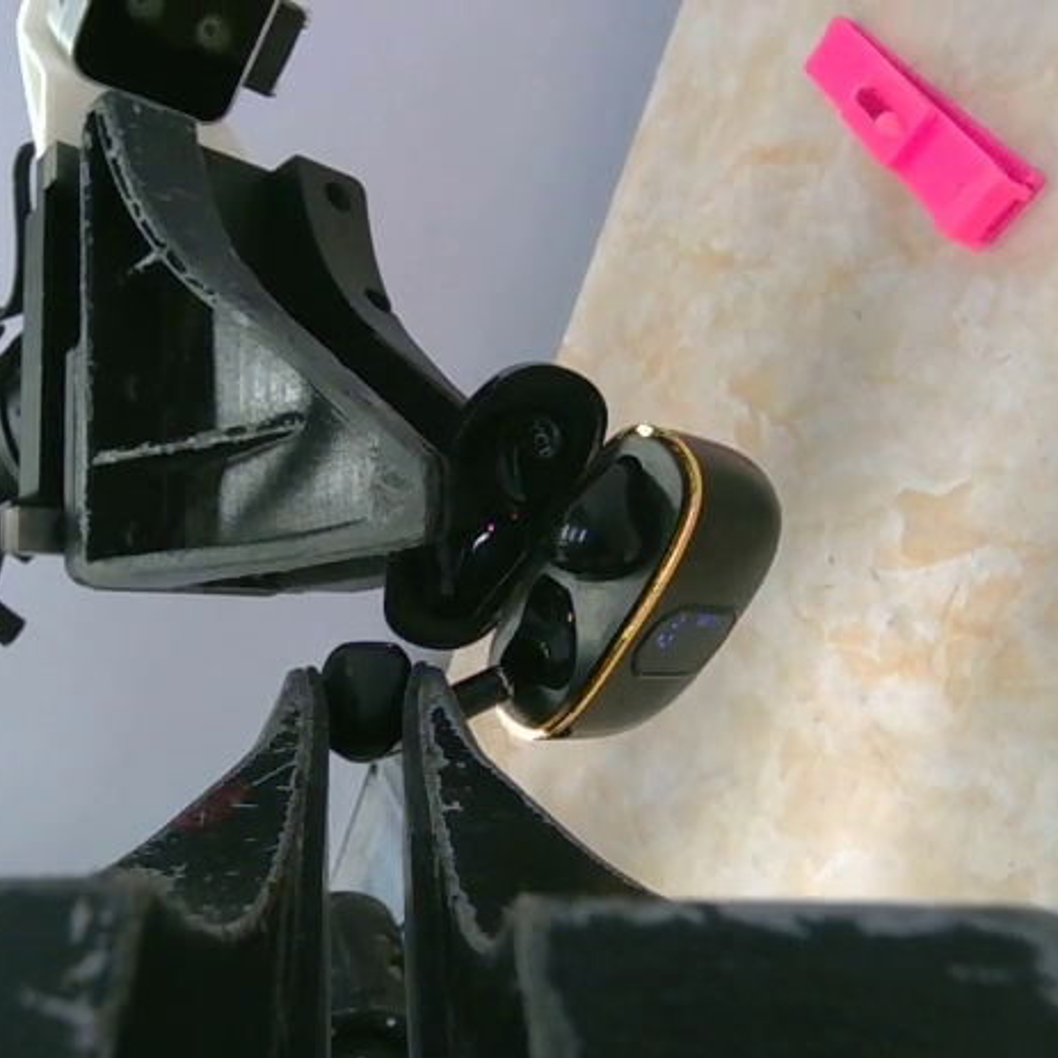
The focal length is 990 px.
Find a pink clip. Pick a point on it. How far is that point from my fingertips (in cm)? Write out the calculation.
Where the fingertips would meet: pixel (378, 692), depth ≈ 14.9 cm
Pink clip: pixel (972, 181), depth ≈ 33.4 cm
Ahead = object depth - fingertip depth = 33.4 - 14.9 = 18.5 cm
Right of the fingertips ≈ 19.7 cm
Down from the fingertips ≈ -14.8 cm
Straight-line distance = sqrt(ahead^2 + right^2 + down^2) = sqrt(18.5^2 + 19.7^2 + (-14.8)^2) = 30.8 cm
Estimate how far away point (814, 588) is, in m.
0.38
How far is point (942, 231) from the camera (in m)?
0.34
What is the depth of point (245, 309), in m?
0.18
